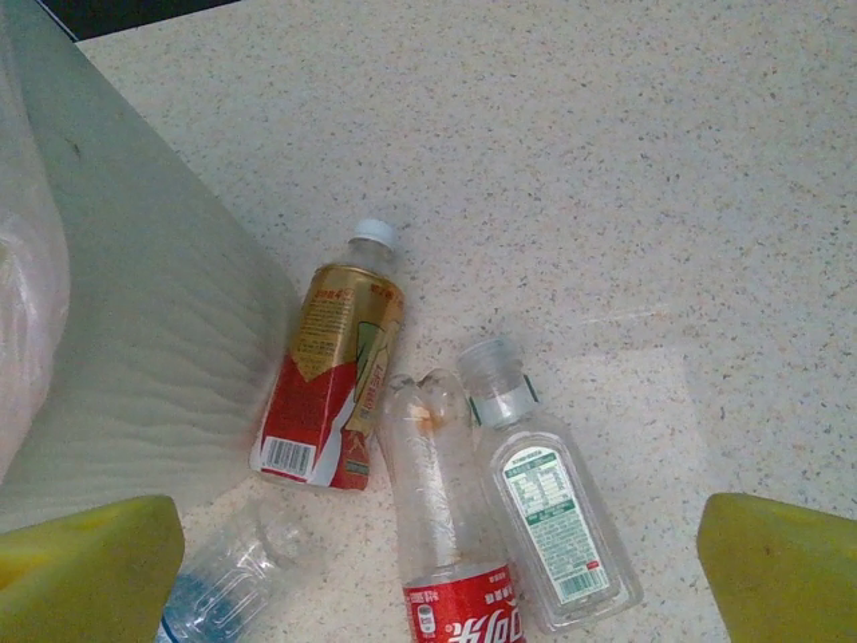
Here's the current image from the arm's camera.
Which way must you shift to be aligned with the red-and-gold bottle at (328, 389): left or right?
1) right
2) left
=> 2
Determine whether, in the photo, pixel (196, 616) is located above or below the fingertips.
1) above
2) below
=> 2
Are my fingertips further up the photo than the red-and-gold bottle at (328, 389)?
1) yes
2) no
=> 2
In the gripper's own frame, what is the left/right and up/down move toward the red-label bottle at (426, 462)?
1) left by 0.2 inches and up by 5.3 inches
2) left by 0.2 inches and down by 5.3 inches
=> 2
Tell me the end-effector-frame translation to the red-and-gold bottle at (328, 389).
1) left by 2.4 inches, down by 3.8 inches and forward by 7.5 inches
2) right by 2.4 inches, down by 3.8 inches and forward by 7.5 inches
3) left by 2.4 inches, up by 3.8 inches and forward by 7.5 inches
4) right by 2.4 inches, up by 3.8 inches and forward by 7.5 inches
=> 1
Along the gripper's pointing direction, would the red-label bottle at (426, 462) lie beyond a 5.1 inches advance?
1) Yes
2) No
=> 1
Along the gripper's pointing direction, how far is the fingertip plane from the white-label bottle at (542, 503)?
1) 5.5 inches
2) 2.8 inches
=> 1
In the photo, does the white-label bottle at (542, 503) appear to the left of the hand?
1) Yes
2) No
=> 2
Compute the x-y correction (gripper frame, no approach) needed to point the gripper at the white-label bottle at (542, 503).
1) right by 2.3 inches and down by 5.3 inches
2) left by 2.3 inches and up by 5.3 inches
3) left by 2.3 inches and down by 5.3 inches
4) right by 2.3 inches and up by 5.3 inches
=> 1
